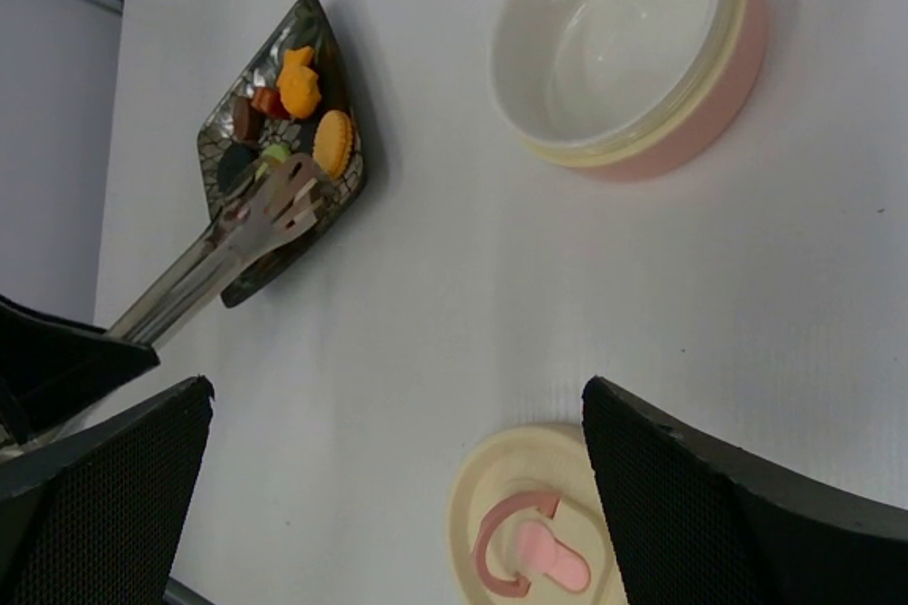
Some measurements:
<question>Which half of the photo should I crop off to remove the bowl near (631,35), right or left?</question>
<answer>right</answer>
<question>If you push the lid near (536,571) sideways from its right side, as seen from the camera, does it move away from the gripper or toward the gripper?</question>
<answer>toward the gripper</answer>
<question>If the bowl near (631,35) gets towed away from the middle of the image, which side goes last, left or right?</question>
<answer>left</answer>
